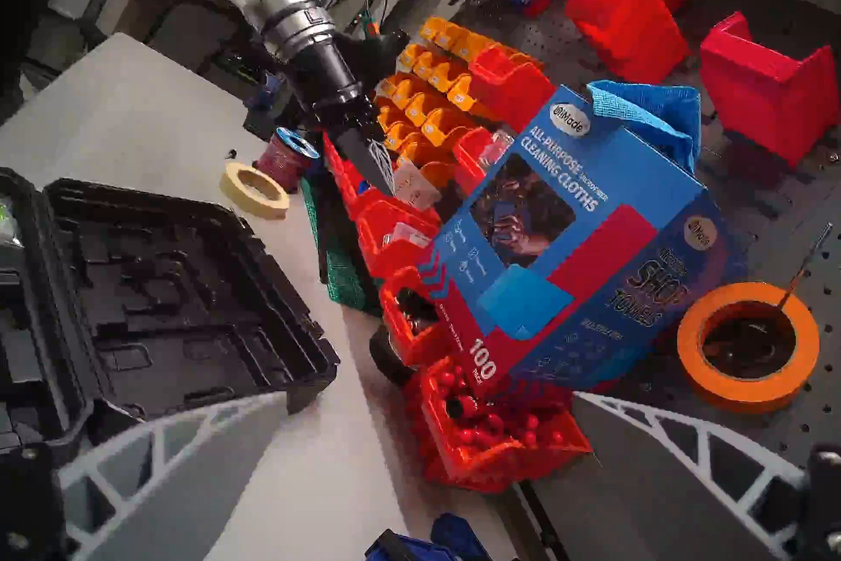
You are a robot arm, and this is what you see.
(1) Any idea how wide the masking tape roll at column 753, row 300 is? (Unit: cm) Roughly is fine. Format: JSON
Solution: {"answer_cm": 11}
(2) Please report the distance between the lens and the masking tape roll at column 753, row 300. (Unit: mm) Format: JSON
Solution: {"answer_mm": 340}
